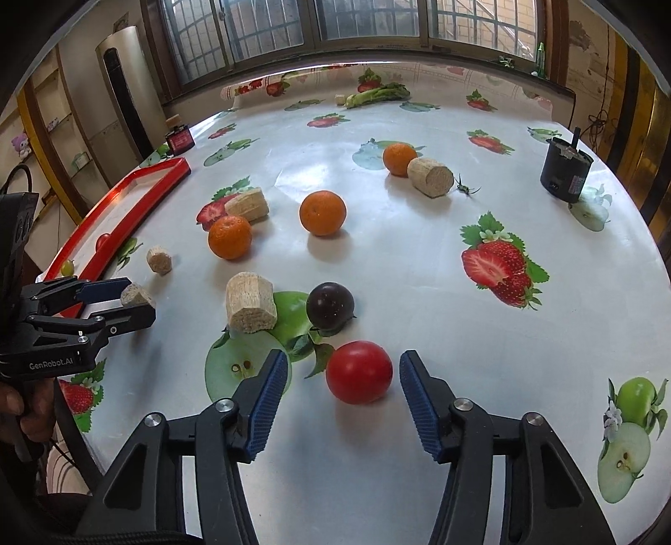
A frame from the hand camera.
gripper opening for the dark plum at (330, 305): 28 mm
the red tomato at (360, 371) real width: 31 mm
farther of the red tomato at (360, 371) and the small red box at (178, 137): The small red box
